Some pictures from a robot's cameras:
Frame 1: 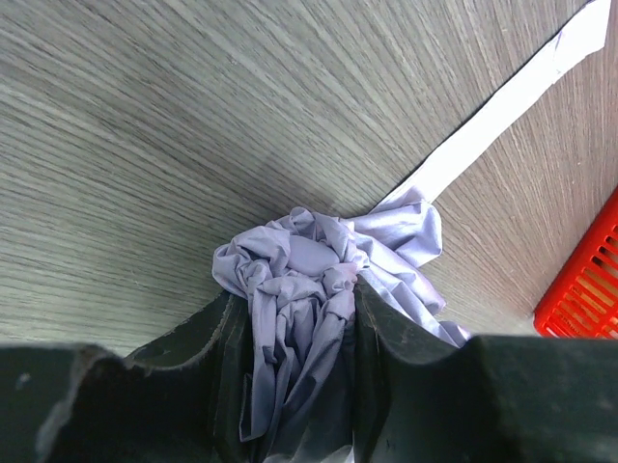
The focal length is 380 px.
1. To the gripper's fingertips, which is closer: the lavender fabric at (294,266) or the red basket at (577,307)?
the lavender fabric
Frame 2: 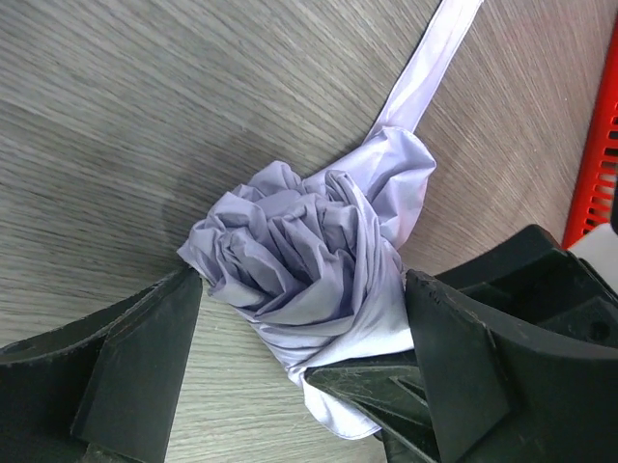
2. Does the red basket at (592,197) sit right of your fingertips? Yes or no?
yes
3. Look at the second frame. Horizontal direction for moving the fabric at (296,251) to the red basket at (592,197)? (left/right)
right
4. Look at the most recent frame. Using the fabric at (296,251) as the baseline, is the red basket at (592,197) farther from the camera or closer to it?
farther
